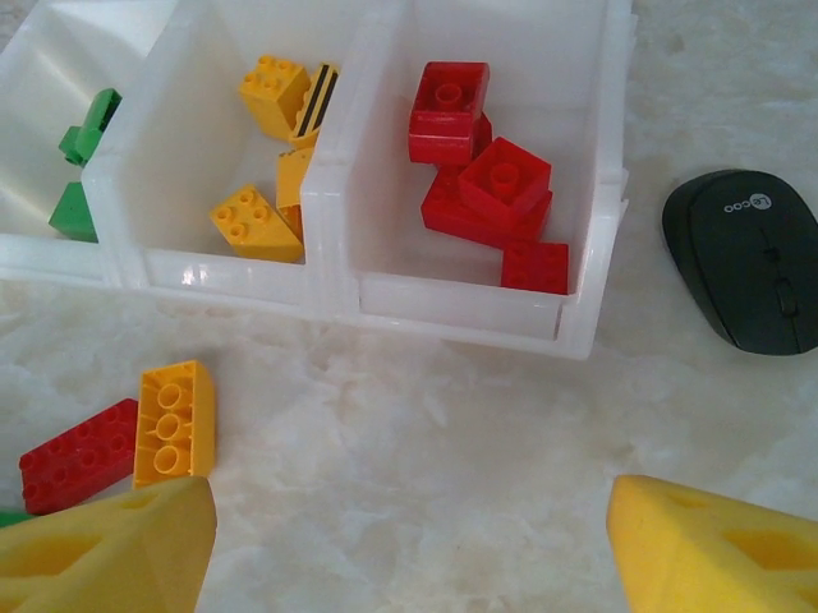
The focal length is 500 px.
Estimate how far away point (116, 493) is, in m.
0.262
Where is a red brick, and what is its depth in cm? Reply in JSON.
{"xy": [77, 452], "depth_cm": 25.2}
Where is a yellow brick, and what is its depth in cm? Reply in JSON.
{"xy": [174, 423], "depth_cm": 25.5}
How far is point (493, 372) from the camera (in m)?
0.251
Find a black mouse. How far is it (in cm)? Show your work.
Position in the image: (748, 262)
Endpoints: (740, 170), (740, 349)
Span in the image = 349 − 170 = 179 px
True span ≈ 8.6 cm
Distance from the camera = focal length × true span ÷ span in the image = 500 × 8.6 ÷ 179 = 24.0 cm
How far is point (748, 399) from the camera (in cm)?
22.4
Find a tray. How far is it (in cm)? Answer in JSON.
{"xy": [460, 326], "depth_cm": 22.7}
